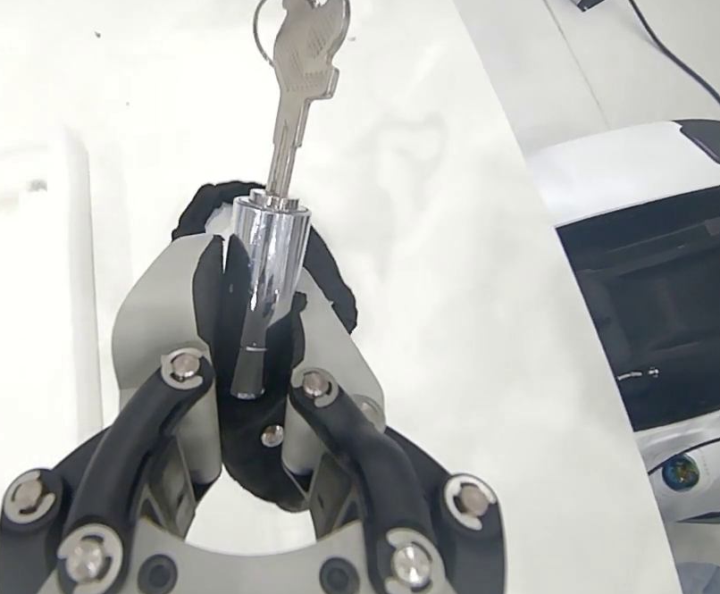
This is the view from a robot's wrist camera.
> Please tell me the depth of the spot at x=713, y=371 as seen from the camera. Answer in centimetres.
74.3 centimetres
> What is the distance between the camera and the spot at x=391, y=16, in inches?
16.8 inches
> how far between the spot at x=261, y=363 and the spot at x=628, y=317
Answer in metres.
0.799 metres
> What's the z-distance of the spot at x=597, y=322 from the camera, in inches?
30.6 inches
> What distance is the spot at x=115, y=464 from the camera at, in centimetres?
6.5 centimetres
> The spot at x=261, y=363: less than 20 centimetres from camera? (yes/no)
yes
